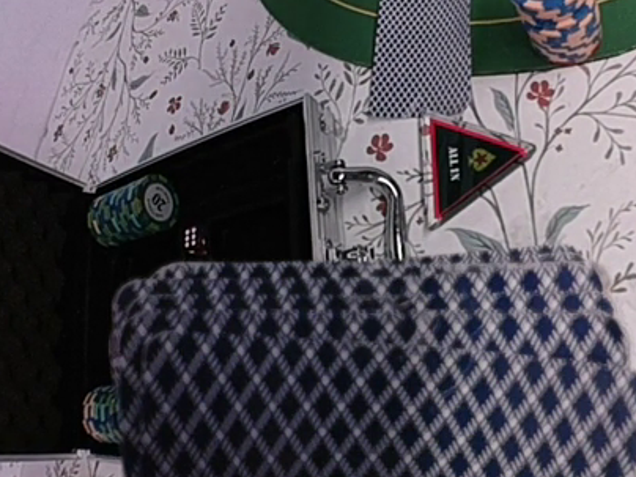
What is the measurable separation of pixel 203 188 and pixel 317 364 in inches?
12.16

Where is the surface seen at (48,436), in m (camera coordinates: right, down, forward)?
(-0.187, 0.134, 0.321)

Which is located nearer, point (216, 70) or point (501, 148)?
point (501, 148)

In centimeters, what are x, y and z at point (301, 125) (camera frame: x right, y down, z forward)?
(-1.0, -6.3, 29.6)

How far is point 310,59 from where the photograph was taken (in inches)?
13.78

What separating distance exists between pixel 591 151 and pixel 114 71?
1.442 ft

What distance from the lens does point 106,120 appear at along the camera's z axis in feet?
1.55

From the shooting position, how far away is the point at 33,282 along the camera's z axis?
1.123 feet

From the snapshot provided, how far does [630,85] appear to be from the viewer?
0.759 ft

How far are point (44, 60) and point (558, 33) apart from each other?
21.34 inches

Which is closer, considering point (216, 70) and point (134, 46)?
point (216, 70)

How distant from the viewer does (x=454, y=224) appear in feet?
0.88

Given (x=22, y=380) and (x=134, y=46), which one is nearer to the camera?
(x=22, y=380)

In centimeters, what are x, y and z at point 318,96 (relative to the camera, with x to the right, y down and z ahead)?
(0.0, -9.1, 33.8)

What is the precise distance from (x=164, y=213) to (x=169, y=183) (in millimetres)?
21

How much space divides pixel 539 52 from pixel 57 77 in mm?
523

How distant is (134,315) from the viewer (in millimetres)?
56

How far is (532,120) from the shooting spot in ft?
0.84

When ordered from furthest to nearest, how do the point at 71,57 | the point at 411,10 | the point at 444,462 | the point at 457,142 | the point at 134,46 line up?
the point at 71,57, the point at 134,46, the point at 411,10, the point at 457,142, the point at 444,462

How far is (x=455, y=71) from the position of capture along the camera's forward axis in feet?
0.93

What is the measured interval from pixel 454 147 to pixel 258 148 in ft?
0.39

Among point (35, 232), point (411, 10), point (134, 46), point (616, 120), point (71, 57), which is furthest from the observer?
point (71, 57)

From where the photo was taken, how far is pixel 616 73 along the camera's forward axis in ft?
0.78
